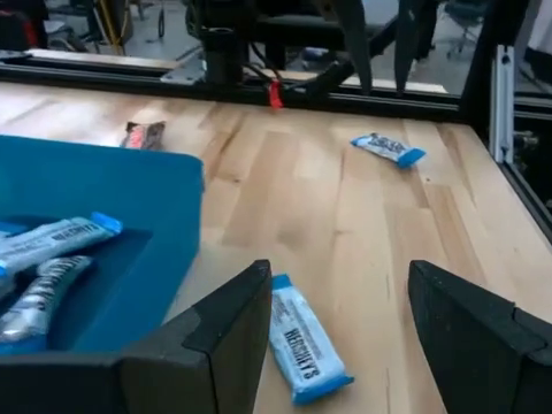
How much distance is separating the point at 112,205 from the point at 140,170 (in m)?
0.04

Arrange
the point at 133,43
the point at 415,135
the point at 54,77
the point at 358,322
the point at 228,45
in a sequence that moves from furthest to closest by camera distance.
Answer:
the point at 133,43 → the point at 54,77 → the point at 228,45 → the point at 415,135 → the point at 358,322

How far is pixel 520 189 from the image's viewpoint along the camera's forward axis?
36.6 cm

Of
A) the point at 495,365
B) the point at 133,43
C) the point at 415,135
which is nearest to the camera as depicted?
the point at 495,365

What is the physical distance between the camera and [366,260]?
27.8 centimetres

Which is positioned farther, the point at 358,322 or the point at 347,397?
the point at 358,322

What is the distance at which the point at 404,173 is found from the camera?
1.267 ft

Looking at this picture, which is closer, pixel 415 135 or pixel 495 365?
pixel 495 365

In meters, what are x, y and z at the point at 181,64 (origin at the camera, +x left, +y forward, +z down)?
(0.147, 0.597, -0.222)

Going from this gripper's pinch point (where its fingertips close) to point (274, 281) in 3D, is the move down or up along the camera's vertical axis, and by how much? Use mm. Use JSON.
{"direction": "down", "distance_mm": 29}

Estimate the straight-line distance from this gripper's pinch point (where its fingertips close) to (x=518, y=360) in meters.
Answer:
0.06

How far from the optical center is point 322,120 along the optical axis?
498mm

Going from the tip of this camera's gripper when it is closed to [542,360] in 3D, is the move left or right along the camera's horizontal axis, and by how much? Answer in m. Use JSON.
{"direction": "right", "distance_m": 0.020}

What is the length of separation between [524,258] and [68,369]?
0.33 metres

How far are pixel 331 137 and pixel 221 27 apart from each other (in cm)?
20.8

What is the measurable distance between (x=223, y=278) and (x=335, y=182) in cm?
16.2

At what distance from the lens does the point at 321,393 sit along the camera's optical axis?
18.7 cm

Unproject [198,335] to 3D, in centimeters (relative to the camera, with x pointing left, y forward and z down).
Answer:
(1.3, 6.5, 2.2)

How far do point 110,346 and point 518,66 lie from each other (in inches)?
20.77

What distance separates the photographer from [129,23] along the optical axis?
4211 mm

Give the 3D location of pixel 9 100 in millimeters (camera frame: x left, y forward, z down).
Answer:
(350, 521, -140)

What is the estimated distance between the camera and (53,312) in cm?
22.1

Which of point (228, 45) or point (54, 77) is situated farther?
point (54, 77)

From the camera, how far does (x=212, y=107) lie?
52.5cm

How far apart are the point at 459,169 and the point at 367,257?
0.631ft

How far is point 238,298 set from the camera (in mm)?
81

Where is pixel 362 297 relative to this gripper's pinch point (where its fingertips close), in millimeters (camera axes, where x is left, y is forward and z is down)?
(-40, 141, 41)
